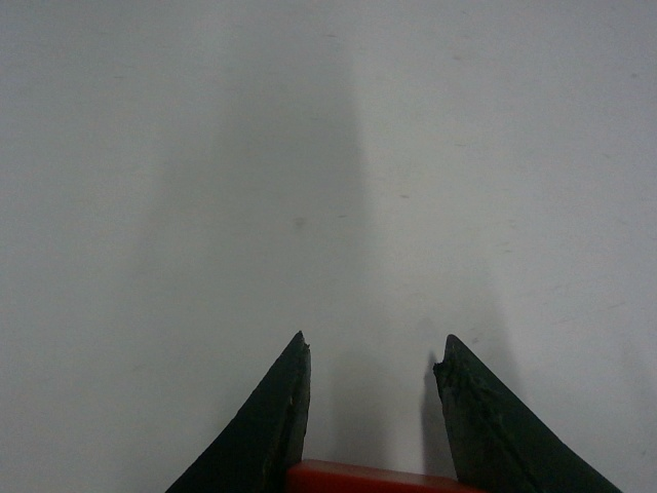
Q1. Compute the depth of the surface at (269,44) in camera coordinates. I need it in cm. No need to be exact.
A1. That's 17 centimetres.

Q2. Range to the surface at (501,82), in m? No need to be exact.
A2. The camera is 0.15 metres from the surface at (501,82).

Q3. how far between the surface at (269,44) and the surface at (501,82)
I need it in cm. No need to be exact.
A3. 9 centimetres or so.

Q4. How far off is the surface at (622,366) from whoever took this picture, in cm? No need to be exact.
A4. Roughly 11 centimetres.

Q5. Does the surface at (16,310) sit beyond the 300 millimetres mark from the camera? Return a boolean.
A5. false

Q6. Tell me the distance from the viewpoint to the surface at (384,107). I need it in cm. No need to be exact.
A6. 15 centimetres from the camera.

